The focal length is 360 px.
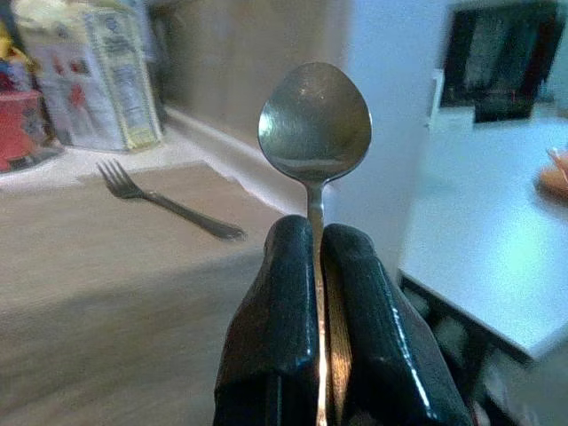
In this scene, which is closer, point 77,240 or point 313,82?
point 313,82

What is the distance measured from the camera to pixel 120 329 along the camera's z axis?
0.225 m

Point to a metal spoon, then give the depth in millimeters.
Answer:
(314, 119), 138 millimeters

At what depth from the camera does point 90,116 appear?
487 millimetres

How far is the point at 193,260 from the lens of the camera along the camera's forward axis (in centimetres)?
23.7

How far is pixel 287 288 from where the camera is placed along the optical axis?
0.223ft

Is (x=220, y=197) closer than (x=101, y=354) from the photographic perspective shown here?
No

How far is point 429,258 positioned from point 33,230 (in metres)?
0.383

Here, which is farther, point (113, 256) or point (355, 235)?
point (113, 256)

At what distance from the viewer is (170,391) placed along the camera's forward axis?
268mm

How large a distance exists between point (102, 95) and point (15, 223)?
24.9 centimetres

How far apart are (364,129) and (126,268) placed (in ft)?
0.559

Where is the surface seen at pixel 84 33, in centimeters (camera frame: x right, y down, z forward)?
(-24.2, -21.7, 42.5)

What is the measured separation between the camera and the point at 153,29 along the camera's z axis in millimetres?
559

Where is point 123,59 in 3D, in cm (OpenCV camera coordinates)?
(-21.6, -20.5, 47.1)

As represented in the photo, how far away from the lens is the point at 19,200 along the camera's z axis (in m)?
0.321

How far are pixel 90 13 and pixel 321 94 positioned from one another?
0.416m

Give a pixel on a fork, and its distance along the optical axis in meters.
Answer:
[165,201], 0.322 meters

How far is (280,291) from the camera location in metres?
0.068
